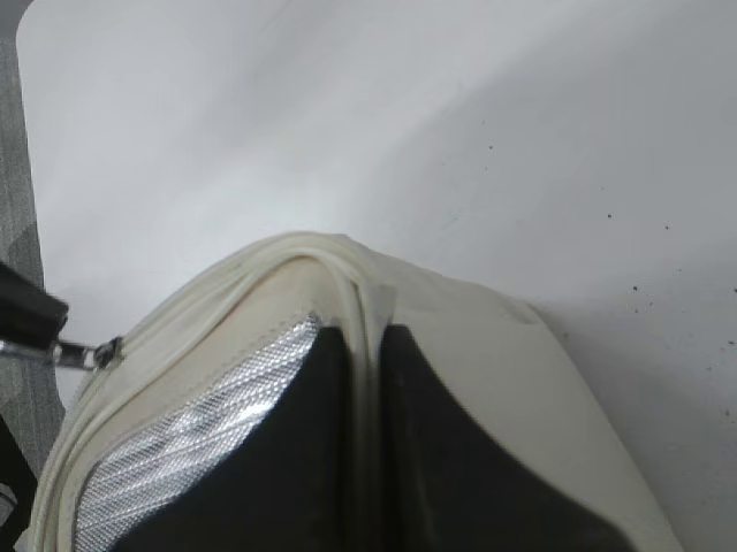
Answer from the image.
Judging from the image, how far is point (648, 114) from point (195, 154)? Report lengths in centimetres. Tell me briefly. Answer: Straight-line distance, point (648, 114) to point (195, 154): 25.7 centimeters.
Let me check the distance from point (169, 268) to point (283, 527). Report lengths in centimetres. Use a full sentence. Answer: A string stretched from point (169, 268) to point (283, 527) would measure 31.0 centimeters.
Tell me the distance from the camera to point (195, 154). Report lengths in centimetres. Tell me briefly. Answer: The range from the camera to point (195, 154) is 35.3 centimeters.
What's the range from the camera to point (594, 262)? Report lengths in centimetres. Tell me briefly. Answer: Looking through the camera, point (594, 262) is about 20.3 centimeters away.
Can you tell how much farther the camera is from point (169, 268) than from point (648, 114)? Report lengths in centimetres. Use a full sentence. Answer: With point (648, 114) set to zero depth, point (169, 268) sits at 14.3 centimeters.
How far does point (283, 527) lie from the point of view of this shot? Report lengths in centimetres. Use a full sentence. Answer: From where the picture was taken, point (283, 527) is about 5.8 centimeters away.
Of the two, point (133, 276) and point (572, 43), which is closest to the camera? Use a full sentence. Answer: Comparing how far point (133, 276) and point (572, 43) are from the camera, the nearer is point (572, 43).
